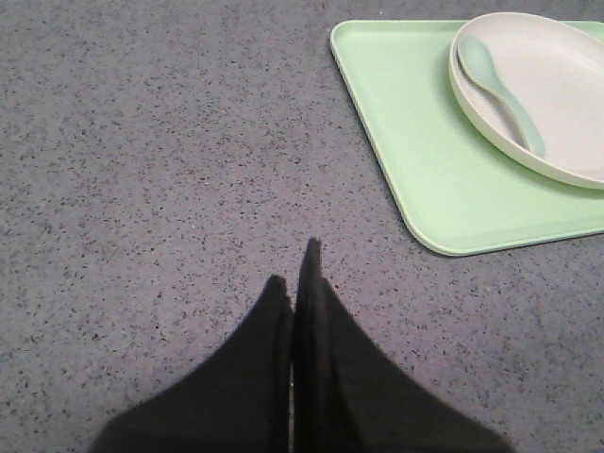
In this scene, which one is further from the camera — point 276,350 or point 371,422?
point 276,350

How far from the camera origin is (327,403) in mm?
73

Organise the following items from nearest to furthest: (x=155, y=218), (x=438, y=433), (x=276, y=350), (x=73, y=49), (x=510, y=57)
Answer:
1. (x=438, y=433)
2. (x=276, y=350)
3. (x=155, y=218)
4. (x=73, y=49)
5. (x=510, y=57)

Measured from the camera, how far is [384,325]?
0.302 meters

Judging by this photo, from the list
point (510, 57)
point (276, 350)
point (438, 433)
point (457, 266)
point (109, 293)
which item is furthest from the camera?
point (510, 57)

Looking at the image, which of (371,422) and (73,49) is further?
(73,49)

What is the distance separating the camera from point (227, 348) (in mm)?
83

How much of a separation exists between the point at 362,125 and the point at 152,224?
0.647 ft

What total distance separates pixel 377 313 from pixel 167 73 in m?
0.264

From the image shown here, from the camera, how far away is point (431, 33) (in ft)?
1.623

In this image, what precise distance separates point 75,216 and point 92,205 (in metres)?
0.013

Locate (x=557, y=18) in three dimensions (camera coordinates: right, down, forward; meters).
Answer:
(0.312, -0.230, 0.573)

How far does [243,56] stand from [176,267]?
0.221 metres

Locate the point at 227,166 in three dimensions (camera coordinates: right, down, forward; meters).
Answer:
(-0.057, -0.030, 0.352)

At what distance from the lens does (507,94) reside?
1.492ft

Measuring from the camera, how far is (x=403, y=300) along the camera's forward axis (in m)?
0.315

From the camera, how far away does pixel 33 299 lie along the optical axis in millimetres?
271

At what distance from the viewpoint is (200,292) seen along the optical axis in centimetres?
29.2

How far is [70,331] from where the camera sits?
26.5cm

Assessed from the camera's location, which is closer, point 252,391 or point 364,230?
point 252,391

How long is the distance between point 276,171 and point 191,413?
0.301m

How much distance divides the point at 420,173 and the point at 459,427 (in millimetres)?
333

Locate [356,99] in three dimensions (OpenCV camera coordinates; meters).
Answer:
(0.046, -0.092, 0.402)
